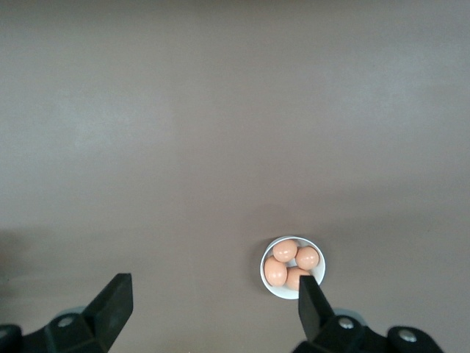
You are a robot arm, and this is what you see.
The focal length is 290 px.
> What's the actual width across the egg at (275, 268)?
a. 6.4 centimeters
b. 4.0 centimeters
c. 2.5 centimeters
b.
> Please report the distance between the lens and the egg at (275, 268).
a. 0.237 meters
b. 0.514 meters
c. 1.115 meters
b.
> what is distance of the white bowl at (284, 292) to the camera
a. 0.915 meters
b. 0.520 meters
b.
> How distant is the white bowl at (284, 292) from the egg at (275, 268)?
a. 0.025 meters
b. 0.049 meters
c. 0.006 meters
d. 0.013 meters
b.
